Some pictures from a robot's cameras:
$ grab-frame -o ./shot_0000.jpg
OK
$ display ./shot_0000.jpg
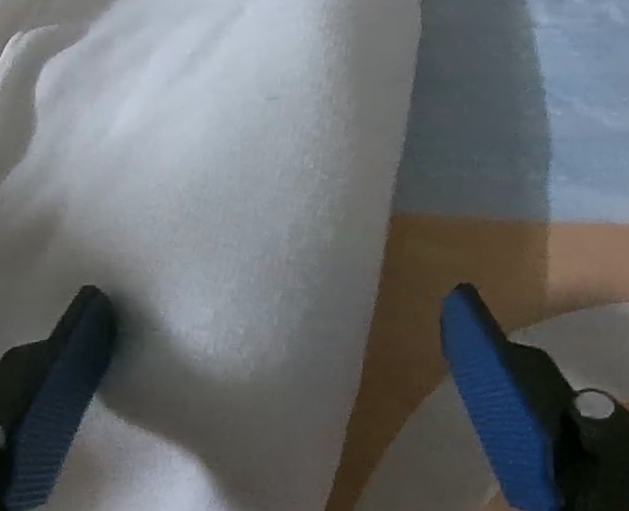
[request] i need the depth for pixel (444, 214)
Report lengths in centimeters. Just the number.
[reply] 16
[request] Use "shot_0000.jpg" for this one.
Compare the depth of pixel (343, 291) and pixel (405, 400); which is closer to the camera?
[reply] pixel (343, 291)
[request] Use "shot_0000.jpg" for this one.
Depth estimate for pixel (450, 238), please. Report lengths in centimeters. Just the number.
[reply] 16
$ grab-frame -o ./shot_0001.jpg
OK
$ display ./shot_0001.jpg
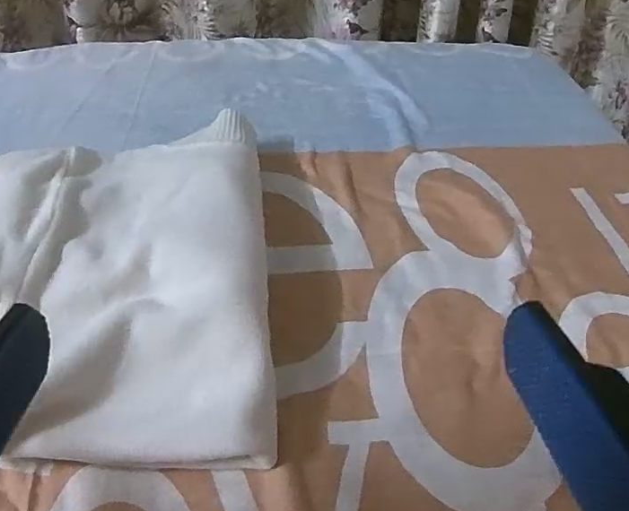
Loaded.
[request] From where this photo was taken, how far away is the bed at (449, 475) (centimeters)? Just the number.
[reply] 28
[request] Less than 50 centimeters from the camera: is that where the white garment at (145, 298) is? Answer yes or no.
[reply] Yes.
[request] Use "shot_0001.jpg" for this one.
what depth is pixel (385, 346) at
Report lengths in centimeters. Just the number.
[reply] 34
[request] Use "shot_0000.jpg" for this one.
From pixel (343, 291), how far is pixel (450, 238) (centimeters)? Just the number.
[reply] 5
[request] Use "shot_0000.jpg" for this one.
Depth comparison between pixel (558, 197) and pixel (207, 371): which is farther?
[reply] pixel (558, 197)
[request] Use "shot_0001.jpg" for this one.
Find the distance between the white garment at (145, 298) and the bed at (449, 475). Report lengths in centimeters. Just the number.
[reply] 19
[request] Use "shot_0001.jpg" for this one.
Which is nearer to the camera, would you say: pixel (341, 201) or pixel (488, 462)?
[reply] pixel (488, 462)
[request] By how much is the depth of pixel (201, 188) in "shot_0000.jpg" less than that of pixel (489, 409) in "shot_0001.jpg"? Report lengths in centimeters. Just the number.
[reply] 18
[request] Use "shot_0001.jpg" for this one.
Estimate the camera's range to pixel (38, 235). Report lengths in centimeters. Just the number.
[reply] 31
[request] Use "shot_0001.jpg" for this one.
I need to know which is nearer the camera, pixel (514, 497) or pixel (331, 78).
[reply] pixel (514, 497)
